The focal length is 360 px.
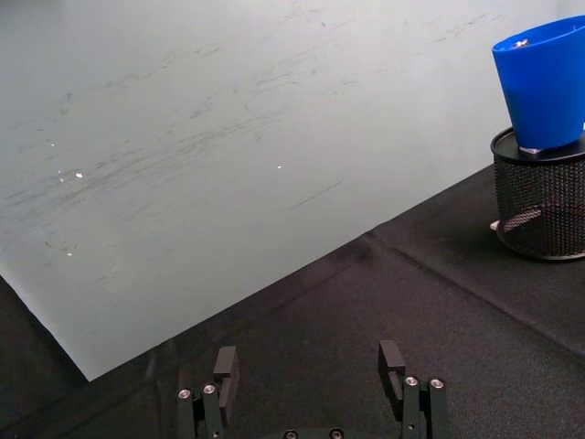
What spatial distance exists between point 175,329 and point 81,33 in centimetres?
55.1

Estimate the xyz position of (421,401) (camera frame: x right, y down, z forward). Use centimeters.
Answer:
(5.1, 7.4, 14.2)

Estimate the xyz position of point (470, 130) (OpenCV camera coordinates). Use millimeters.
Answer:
(413, -195, 839)

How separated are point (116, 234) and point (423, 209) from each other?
518mm

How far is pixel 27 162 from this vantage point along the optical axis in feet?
1.853

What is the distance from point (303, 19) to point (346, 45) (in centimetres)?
9.8

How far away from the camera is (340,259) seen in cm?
42.9

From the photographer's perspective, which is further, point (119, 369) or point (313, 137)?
point (313, 137)

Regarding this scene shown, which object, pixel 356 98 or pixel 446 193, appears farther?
pixel 356 98

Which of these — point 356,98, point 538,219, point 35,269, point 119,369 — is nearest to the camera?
point 538,219

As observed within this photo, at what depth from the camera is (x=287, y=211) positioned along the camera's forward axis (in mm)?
740

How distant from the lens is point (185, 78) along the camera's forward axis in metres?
0.606

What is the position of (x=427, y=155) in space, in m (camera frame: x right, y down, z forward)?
(0.304, -0.131, 0.818)

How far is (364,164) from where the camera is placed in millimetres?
769

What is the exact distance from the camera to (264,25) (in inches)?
24.60

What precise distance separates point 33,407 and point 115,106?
486 mm

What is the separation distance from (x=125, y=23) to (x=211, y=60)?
13.9 centimetres

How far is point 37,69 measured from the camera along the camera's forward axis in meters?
0.536

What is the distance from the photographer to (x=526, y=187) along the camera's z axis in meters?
0.293

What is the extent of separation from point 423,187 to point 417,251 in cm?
49.4

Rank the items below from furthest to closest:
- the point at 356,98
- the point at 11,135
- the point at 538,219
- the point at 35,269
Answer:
the point at 356,98 > the point at 35,269 > the point at 11,135 > the point at 538,219

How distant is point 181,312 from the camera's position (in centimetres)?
72.5
